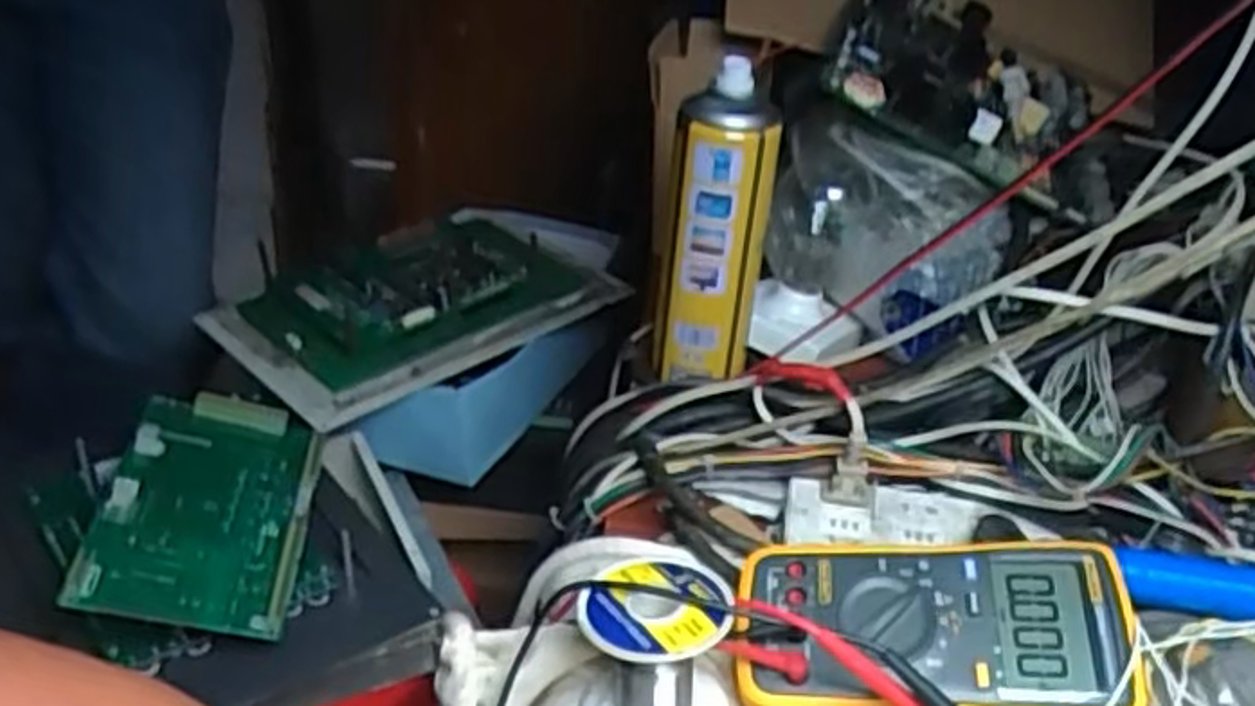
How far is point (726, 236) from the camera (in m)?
0.69
